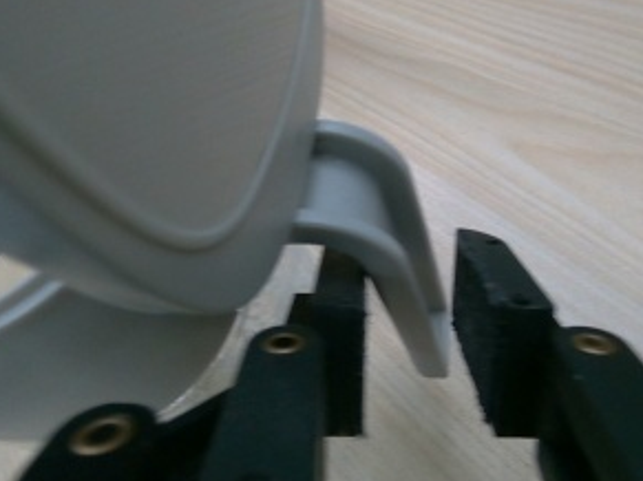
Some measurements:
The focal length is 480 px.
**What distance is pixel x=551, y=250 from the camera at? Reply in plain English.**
The camera is 15.5 cm from pixel x=551, y=250.

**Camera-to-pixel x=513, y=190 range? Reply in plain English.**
17.3 cm or so.

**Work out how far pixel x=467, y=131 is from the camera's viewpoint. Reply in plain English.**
About 19.7 cm from the camera.

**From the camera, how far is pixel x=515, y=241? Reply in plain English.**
Looks like 16.1 cm.

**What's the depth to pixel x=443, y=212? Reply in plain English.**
Around 17.6 cm.

